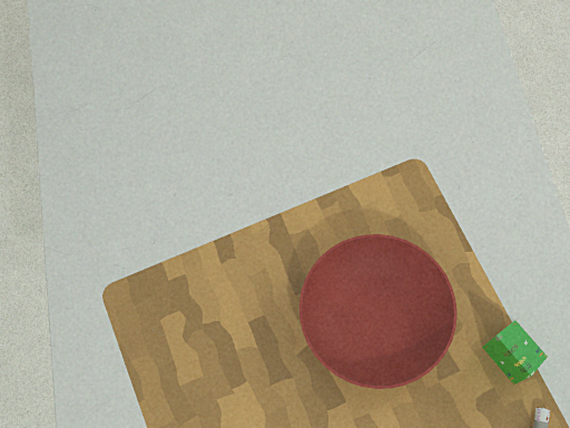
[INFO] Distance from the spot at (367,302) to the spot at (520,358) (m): 0.17
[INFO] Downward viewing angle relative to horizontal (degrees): 70
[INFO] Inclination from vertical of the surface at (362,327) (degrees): 90
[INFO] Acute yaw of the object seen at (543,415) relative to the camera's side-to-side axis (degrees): 77
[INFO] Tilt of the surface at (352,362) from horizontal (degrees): 37
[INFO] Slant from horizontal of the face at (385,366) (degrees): 34
